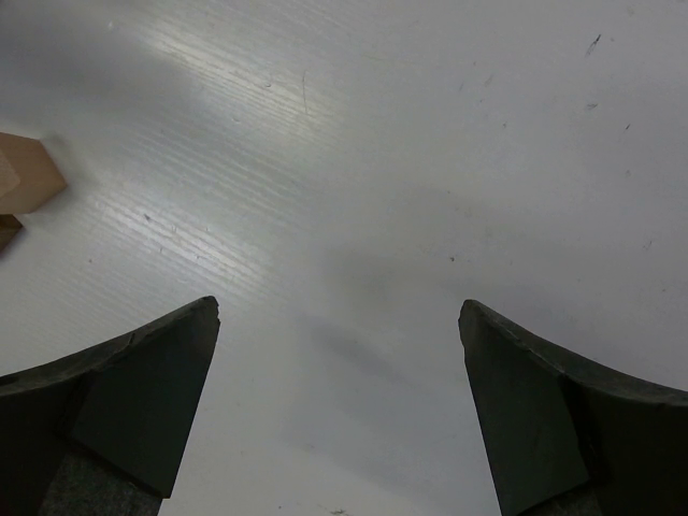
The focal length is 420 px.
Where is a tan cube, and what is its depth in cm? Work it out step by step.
Location: (32, 180)
Endpoints: (33, 140), (33, 211)
Size in the image = 211 - 140 = 71 px
Physical size ~ 3.7 cm
Depth = focal length * physical size / size in the image = 420 * 3.7 / 71 = 21.9 cm
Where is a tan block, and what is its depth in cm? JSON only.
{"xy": [11, 226], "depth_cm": 22.8}
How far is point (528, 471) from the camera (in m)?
0.090
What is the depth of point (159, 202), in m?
0.225
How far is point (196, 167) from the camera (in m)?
0.221
